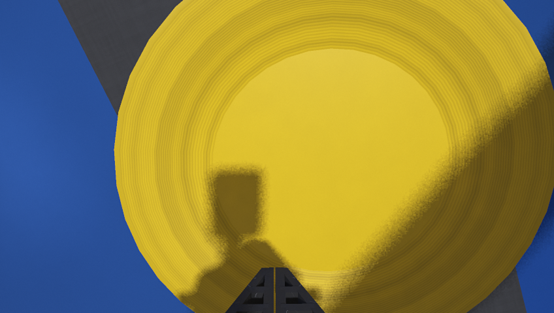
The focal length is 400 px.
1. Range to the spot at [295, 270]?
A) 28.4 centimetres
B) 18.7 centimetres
A
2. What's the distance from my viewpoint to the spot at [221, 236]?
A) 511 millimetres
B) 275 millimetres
B
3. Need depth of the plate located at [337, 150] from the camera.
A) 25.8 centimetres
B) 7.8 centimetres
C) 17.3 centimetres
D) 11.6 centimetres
A
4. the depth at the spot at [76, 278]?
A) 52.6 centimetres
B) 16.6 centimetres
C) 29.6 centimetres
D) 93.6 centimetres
C
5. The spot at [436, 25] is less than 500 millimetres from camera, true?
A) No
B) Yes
B
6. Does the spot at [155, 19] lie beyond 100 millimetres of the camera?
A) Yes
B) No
A
